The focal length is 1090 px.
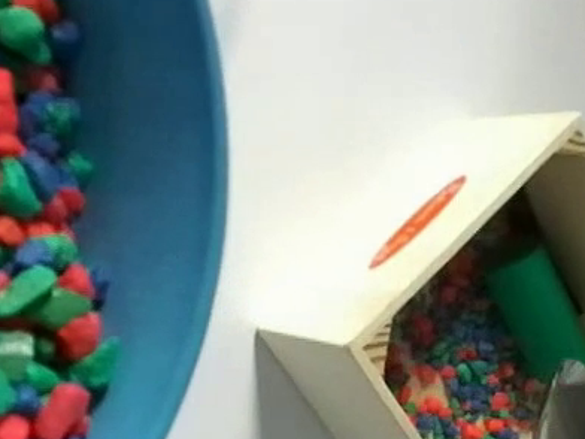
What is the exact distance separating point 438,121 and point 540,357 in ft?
0.353

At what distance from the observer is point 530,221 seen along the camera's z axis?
0.448m

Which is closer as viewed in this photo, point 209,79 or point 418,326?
point 209,79

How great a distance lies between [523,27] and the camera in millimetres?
463

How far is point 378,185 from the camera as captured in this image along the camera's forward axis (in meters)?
0.426

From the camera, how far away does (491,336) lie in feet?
1.480

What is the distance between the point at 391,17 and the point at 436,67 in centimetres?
2.8

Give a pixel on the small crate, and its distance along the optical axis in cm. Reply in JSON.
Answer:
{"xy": [339, 293], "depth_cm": 38.9}

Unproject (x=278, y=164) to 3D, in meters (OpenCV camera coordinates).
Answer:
(-0.004, -0.019, 0.404)

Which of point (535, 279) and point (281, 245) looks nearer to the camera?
point (281, 245)

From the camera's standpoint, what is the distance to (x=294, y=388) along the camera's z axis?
41.0cm

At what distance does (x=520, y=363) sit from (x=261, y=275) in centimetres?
13.0

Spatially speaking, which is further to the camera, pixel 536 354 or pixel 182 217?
pixel 536 354

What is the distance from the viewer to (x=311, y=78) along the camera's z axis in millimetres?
411

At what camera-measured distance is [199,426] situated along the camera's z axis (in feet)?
1.278

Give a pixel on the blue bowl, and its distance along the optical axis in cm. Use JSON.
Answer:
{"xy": [193, 293], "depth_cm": 18.0}

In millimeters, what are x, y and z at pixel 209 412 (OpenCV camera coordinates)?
(-29, 69, 391)

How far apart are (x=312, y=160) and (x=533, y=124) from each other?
8.5cm

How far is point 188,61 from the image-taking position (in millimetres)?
181
